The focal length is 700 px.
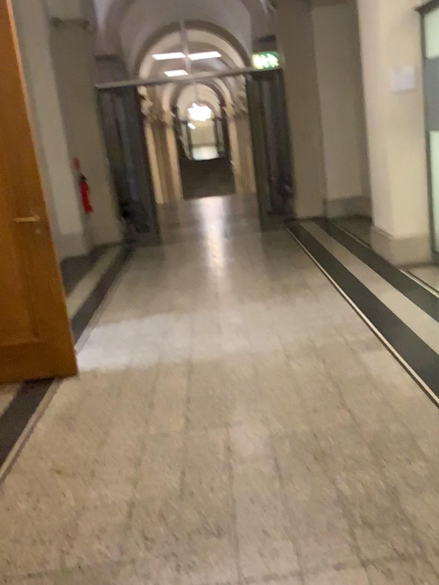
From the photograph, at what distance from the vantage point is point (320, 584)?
2133 mm

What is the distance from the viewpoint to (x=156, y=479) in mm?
2957

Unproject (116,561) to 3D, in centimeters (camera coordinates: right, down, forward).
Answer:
(-35, 92, 241)

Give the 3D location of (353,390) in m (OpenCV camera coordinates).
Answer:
(0.70, 0.52, 3.63)

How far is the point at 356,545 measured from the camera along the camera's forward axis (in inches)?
90.6

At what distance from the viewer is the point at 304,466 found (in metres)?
2.90

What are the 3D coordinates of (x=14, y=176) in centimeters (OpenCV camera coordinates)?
(-120, -68, 420)

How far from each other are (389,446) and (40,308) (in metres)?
2.37

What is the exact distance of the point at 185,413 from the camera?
3.63 metres

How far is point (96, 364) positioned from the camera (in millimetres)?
4635

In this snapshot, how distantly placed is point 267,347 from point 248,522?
203 cm

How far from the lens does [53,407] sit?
13.0ft

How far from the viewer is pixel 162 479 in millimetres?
2950

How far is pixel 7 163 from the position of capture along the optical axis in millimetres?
4190
